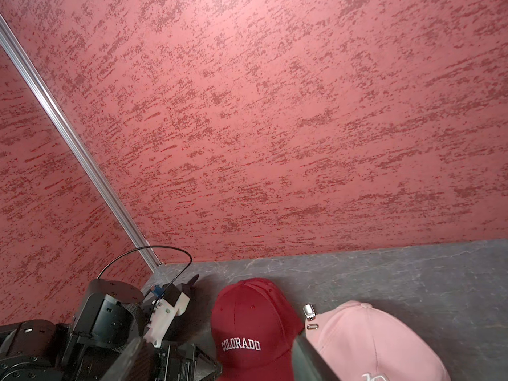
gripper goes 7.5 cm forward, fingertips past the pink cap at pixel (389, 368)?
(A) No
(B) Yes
(A)
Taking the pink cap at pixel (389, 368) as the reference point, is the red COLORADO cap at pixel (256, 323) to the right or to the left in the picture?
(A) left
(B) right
(A)
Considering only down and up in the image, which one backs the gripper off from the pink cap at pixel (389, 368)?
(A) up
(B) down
(A)
